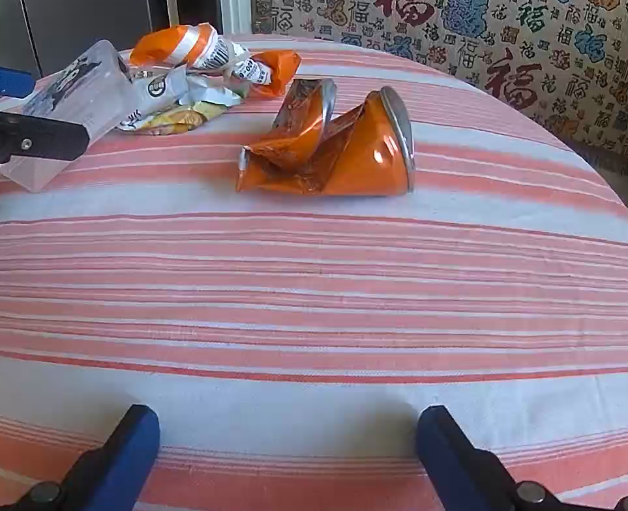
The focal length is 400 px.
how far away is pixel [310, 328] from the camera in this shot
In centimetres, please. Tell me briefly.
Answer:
The distance between the lens and pixel [310, 328] is 13.5 cm.
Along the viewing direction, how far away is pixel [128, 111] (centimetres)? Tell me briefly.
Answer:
The z-distance from the camera to pixel [128, 111] is 19.4 cm.
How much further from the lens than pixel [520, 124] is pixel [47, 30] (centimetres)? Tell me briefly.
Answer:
The additional distance from the camera to pixel [47, 30], beyond pixel [520, 124], is 45.5 cm.
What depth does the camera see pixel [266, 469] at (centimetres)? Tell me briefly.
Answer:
The distance from the camera to pixel [266, 469] is 10.0 cm.
